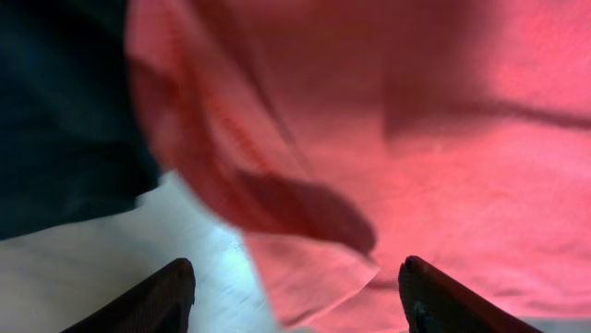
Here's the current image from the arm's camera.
Q: If this photo were rotated a quarter turn anticlockwise, which part would the dark cloth located at (78, 167) end up in, bottom or top?
A: Bottom
Q: Looking at this photo directly, which side of the picture is the dark cloth located at (78, 167) on, left or right?
A: Left
